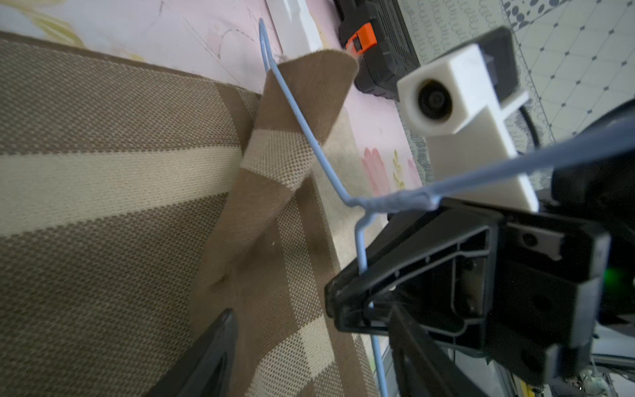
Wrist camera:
(1) Which horizontal and vertical shift centers the end effector on the scarf at (103, 171)? I need it in cm.
Solution: left: 10.6 cm, up: 4.7 cm
(2) Robot self-check: advance 1.9 cm in gripper direction; still short of the scarf at (103, 171)?
Solution: yep
